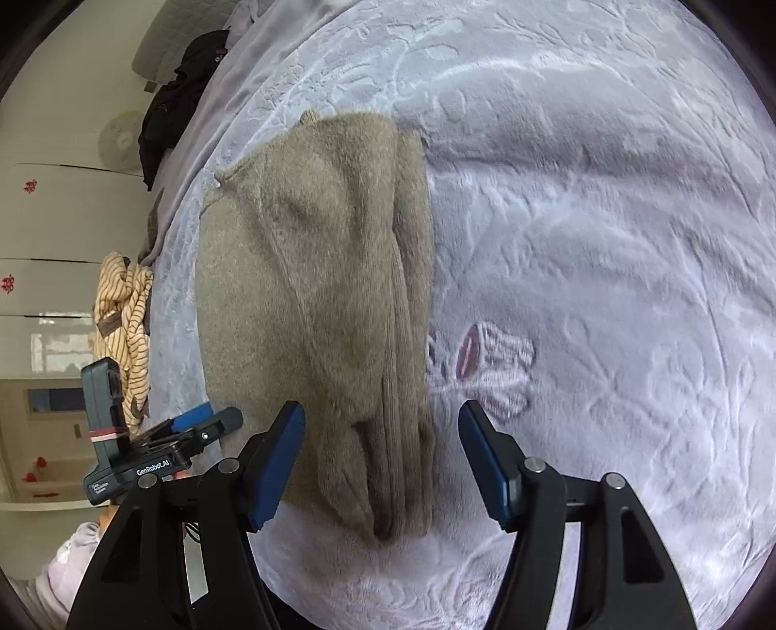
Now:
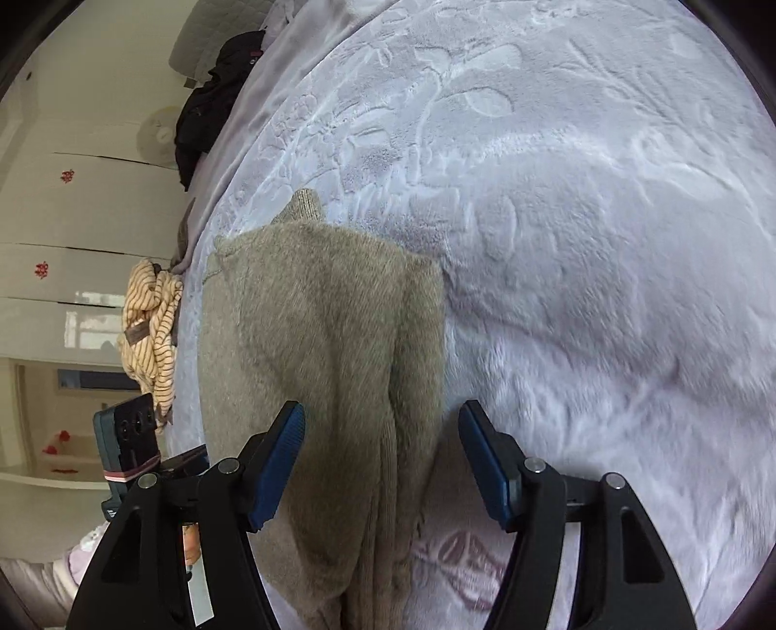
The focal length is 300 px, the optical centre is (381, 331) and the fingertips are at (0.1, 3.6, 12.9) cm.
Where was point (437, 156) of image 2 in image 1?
[408, 84]
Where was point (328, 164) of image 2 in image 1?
[321, 104]
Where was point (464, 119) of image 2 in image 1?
[426, 63]
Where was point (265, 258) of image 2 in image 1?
[283, 149]
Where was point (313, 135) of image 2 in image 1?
[304, 90]
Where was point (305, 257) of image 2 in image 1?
[321, 137]
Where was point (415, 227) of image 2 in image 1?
[398, 116]
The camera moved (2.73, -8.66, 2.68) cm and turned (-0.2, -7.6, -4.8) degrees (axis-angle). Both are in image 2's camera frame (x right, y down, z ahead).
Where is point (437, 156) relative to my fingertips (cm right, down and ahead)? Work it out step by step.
In image 1: (408, 84)
Lens distortion: too large to triangulate
Estimated depth ≈ 11.7 cm
Right of the camera ≈ 2.5 cm
Down from the camera ≈ -7.9 cm
Offset = (right, down, depth) - fingertips = (2.5, -7.9, 11.7) - (0.1, 3.6, 12.9) = (2.4, -11.5, -1.2) cm
Is that point where the fingertips would close? no
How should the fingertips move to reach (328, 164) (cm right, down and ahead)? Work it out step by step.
In image 1: (321, 104)
Lens distortion: too large to triangulate
Estimated depth ≈ 17.4 cm
Right of the camera ≈ -3.5 cm
Down from the camera ≈ -11.1 cm
Offset = (right, down, depth) - fingertips = (-3.5, -11.1, 17.4) - (0.1, 3.6, 12.9) = (-3.6, -14.7, 4.5) cm
Is that point where the fingertips would close? no
